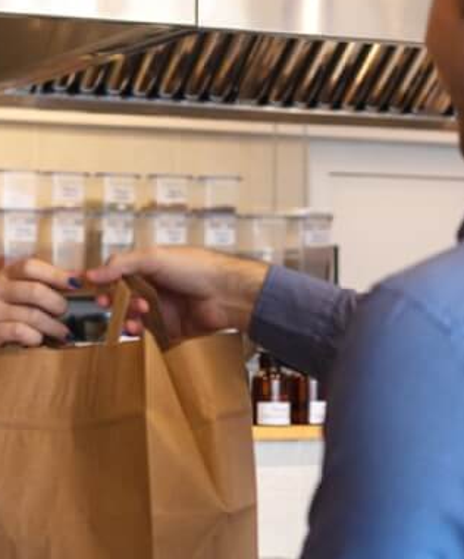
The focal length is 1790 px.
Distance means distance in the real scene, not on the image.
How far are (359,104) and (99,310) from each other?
4.75 ft

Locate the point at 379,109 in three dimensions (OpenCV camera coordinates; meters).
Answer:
(0.33, -0.38, 4.07)

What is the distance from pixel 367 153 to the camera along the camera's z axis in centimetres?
662

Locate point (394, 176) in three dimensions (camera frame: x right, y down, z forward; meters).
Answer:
(0.60, -0.38, 6.67)

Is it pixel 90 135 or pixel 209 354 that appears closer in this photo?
pixel 209 354

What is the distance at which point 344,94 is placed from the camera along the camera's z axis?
4040 mm

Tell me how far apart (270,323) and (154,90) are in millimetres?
2292

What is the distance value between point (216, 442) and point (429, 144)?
17.2 feet

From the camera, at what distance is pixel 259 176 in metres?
6.41

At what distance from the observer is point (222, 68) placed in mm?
3866

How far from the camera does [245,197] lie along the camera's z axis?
639cm

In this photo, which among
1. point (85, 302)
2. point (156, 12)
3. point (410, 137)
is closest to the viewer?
point (156, 12)

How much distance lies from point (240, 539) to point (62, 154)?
15.0ft

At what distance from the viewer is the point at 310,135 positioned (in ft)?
21.1

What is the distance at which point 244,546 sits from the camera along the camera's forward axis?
1526 mm

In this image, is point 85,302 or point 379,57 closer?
point 379,57

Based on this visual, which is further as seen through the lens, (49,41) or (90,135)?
(90,135)

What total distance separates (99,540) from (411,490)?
0.53 meters

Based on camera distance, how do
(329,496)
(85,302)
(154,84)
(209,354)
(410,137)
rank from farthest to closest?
(410,137), (85,302), (154,84), (209,354), (329,496)

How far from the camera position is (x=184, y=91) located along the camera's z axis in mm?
3899

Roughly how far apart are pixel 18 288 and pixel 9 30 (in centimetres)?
197

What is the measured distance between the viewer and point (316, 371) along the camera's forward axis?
164 cm

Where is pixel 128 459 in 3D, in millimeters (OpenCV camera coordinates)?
(-87, 151, 1492)
